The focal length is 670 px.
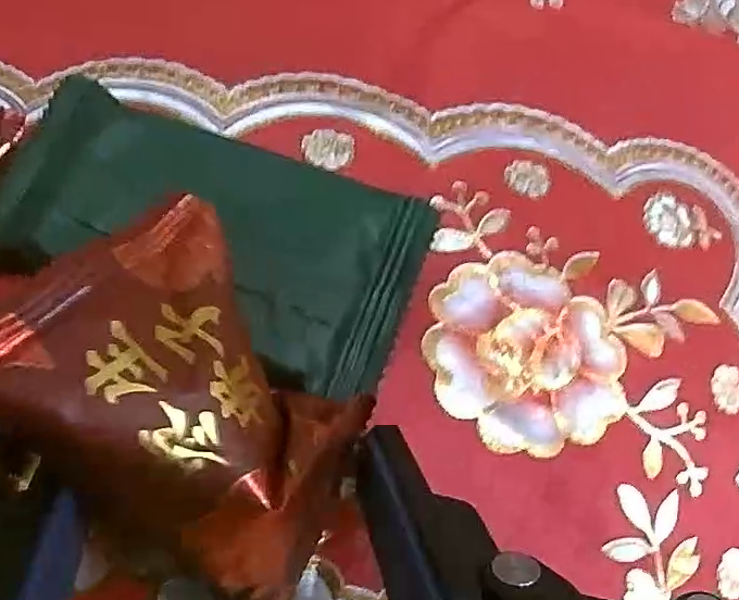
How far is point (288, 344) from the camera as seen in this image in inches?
5.14

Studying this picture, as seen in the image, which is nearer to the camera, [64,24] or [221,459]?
[221,459]

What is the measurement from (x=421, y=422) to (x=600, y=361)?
0.153ft

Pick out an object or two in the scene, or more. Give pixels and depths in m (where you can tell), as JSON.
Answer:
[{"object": "dark red foil pyramid snack", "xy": [170, 389], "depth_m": 0.090}, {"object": "dark green packet", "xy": [235, 237]}]

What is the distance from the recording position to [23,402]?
80mm

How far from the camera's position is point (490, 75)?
17.7cm

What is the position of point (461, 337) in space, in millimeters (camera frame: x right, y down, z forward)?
(20, 8, 146)

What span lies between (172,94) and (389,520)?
0.115 m

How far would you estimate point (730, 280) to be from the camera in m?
0.167

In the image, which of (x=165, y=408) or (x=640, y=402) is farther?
(x=640, y=402)

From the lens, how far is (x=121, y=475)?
88 millimetres

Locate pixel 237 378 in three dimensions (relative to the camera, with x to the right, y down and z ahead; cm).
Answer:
(-1.9, 1.2, 9.6)

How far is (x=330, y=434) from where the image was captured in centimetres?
10.9

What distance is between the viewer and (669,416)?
0.486ft

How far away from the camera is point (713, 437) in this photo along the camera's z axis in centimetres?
14.8

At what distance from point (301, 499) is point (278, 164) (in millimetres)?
75

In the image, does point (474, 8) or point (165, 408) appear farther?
point (474, 8)
